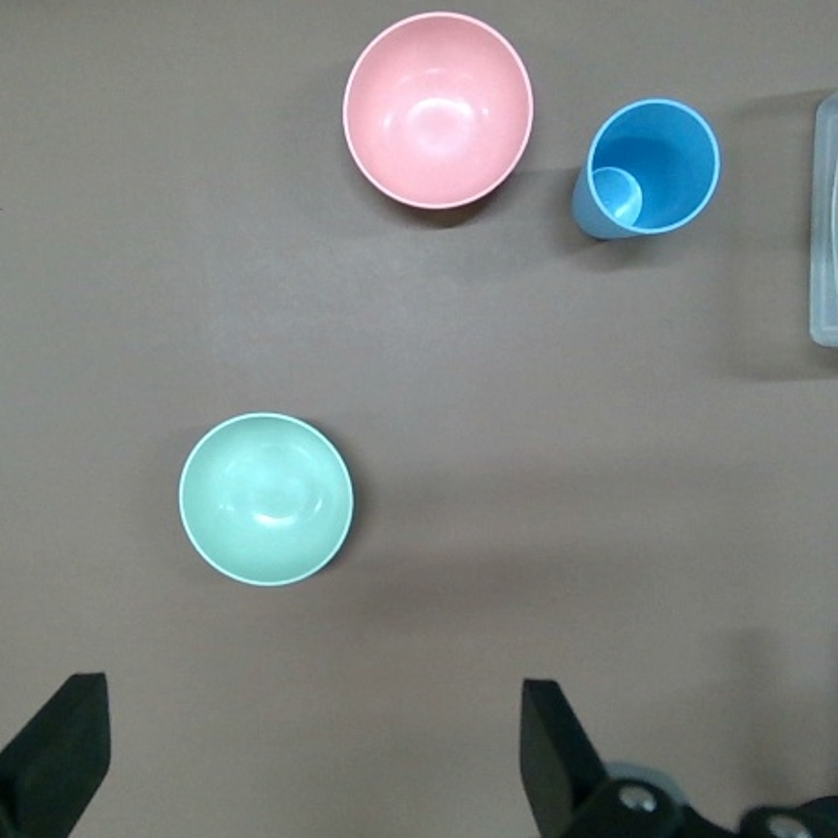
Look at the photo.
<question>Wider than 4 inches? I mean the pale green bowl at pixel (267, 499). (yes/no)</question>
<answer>Yes</answer>
